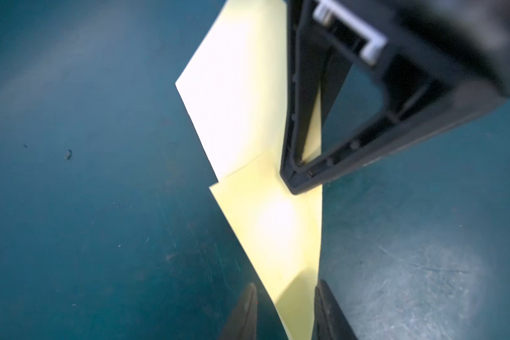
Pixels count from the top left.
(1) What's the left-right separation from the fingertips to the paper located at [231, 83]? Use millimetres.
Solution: 46 millimetres to the left
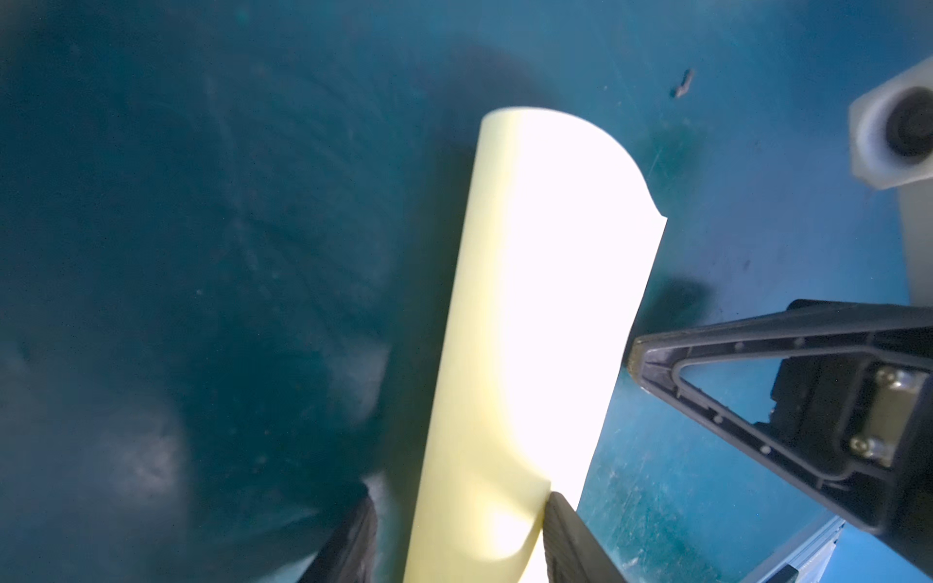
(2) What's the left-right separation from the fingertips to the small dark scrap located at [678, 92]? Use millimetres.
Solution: 76 millimetres to the right
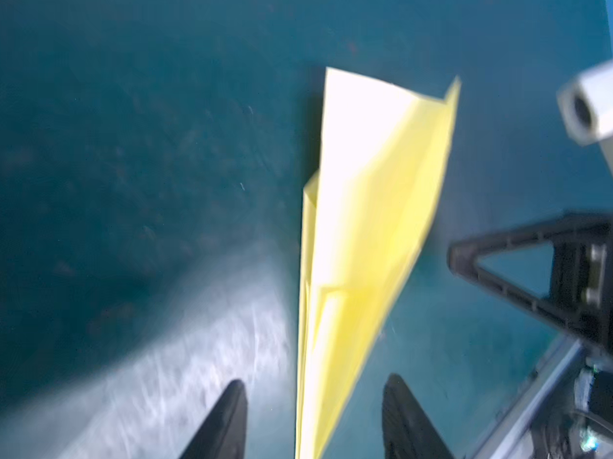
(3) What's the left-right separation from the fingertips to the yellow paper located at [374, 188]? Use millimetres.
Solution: 36 millimetres to the right
